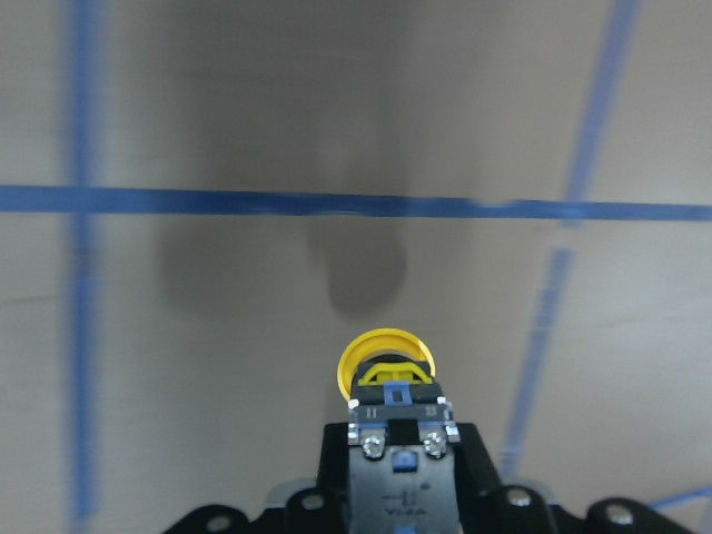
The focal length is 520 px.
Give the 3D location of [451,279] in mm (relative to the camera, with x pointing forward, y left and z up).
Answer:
(274, -45, -7)

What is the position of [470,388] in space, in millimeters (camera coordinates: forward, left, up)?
(306, -62, -72)

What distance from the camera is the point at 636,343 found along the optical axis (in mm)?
348

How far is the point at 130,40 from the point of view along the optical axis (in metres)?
0.186

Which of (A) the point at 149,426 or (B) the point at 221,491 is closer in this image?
(A) the point at 149,426

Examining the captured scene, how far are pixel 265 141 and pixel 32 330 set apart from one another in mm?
120

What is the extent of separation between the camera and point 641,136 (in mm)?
288

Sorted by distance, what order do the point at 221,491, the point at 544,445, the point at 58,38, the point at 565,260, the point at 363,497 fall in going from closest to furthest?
the point at 363,497
the point at 58,38
the point at 221,491
the point at 565,260
the point at 544,445

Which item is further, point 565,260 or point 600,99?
point 565,260

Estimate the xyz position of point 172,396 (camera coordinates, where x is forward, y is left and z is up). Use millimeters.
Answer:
(239, 88, -60)

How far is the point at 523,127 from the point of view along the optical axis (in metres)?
0.258

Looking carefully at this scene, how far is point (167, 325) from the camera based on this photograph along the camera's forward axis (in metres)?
0.226

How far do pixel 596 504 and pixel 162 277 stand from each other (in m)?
0.179

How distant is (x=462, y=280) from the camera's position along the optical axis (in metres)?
0.277

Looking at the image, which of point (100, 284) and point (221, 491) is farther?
point (221, 491)

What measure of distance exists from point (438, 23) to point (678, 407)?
33.9 centimetres

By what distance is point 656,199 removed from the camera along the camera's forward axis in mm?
310

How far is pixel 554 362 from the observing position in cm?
32.5

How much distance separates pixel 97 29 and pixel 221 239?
0.292 ft

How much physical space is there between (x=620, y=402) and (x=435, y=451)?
0.939 feet

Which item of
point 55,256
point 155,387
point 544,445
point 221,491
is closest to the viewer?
point 55,256

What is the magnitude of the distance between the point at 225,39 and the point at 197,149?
1.70 inches

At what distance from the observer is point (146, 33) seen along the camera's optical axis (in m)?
0.187
